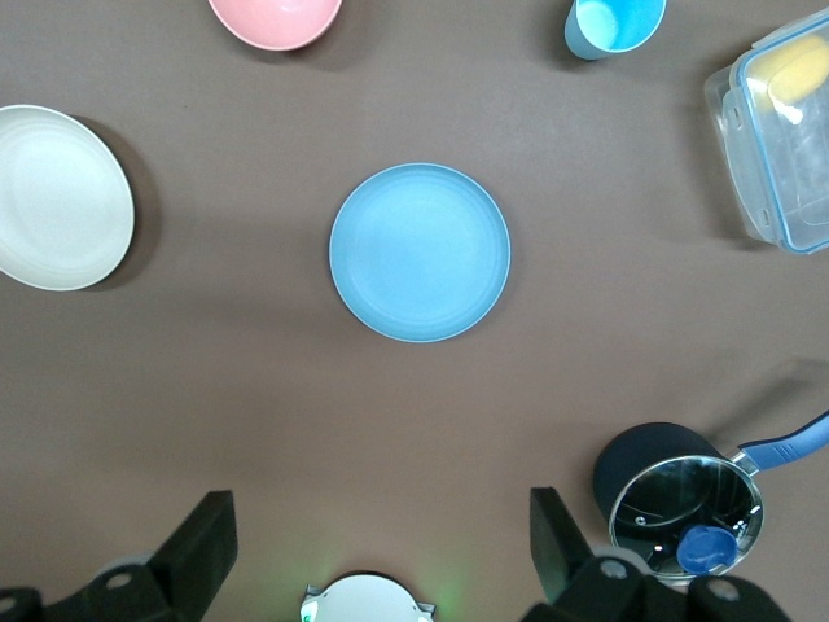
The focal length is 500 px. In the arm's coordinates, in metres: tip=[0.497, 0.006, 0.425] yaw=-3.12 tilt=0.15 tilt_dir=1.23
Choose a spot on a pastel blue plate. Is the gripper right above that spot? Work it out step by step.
Pastel blue plate: at (420, 252)
Going straight down, the gripper lands at: (424, 269)
Gap right in the picture ≈ -0.005 m
Gap up in the picture ≈ 0.020 m
Picture right, in the arm's axes = (cos(yaw), sin(yaw)) = (cos(-3.12), sin(-3.12)) = (-1.000, -0.022)
Picture up, in the arm's axes = (-sin(yaw), cos(yaw)) = (0.022, -1.000)
Move = gap right × picture right + gap up × picture up = -0.005 × (-1.000, -0.022) + 0.020 × (0.022, -1.000) = (0.005, -0.020) m
Target = tip + move = (0.497, 0.006) + (0.005, -0.020) = (0.502, -0.014) m
Distance to move = √(0.005² + (-0.020)²) = 0.021 m
Lined up (within 0.02 m)? 0.021 ≥ 0.02, so no
